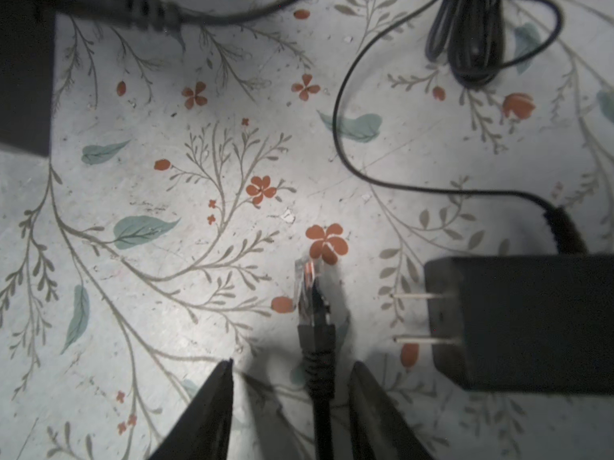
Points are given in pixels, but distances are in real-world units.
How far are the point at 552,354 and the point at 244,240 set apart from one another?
10.4 cm

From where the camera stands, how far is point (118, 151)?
12.7 centimetres

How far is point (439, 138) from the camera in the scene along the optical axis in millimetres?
114

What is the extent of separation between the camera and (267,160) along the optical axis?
4.69 inches

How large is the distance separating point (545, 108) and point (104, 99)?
20.3 cm

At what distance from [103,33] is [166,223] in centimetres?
11.4

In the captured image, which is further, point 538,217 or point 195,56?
point 195,56

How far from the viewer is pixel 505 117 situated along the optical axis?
0.114 metres

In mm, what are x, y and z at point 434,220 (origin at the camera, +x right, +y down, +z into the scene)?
(50, -4, 109)

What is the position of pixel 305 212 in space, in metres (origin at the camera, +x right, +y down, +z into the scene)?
(-0.001, -0.007, 0.114)

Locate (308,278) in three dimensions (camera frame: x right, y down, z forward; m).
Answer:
(0.000, 0.016, 0.099)

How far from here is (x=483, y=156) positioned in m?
0.112

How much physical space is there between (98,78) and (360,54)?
0.136 metres

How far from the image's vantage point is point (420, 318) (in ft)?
0.340

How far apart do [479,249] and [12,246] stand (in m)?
0.210

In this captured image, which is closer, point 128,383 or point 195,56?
point 128,383

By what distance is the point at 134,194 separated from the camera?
12.2 cm

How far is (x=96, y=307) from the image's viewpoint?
0.114m

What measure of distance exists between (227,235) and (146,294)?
42 mm

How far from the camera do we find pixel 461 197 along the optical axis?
4.32 inches
